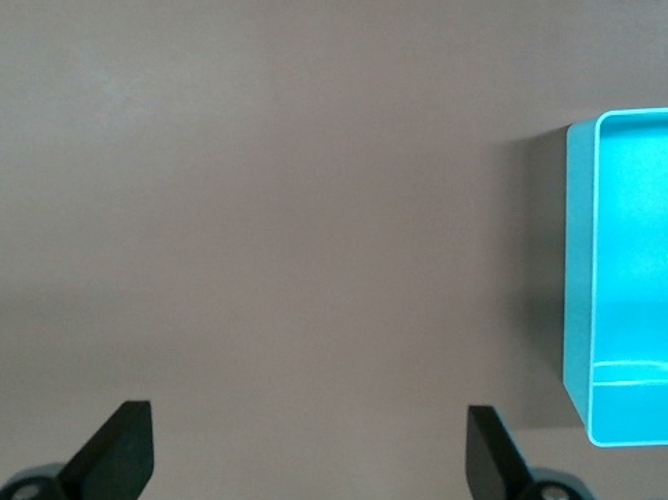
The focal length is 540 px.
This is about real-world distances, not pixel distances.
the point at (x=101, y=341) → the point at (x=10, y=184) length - 20.7 cm
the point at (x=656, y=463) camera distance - 62.3 cm
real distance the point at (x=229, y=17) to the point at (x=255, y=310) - 32.2 cm
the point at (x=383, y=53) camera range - 55.0 cm
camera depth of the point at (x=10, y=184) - 61.2 cm
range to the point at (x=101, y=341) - 64.4 cm
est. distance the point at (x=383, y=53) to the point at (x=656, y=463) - 56.4 cm
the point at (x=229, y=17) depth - 55.4 cm
